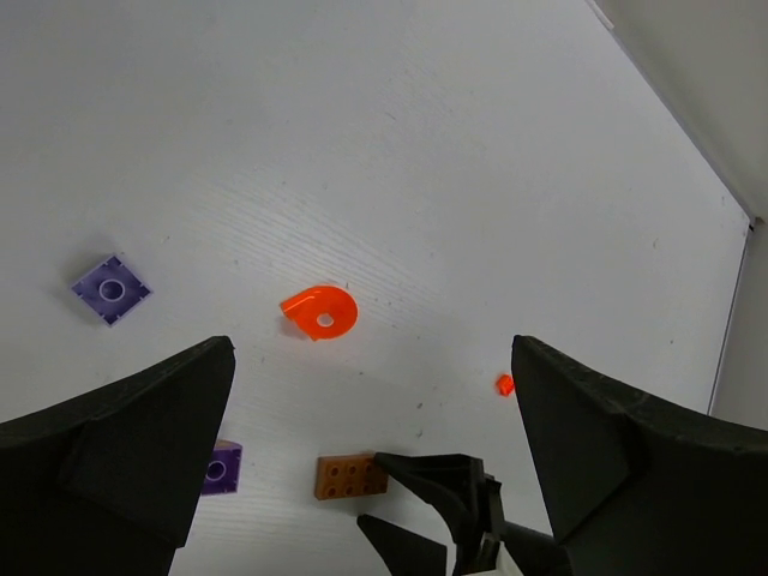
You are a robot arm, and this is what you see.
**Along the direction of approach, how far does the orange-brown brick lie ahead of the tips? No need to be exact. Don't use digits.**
four centimetres

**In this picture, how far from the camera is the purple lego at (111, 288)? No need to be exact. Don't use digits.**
twenty-seven centimetres

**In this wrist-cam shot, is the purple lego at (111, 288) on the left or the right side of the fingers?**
left

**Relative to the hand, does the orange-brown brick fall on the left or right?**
left

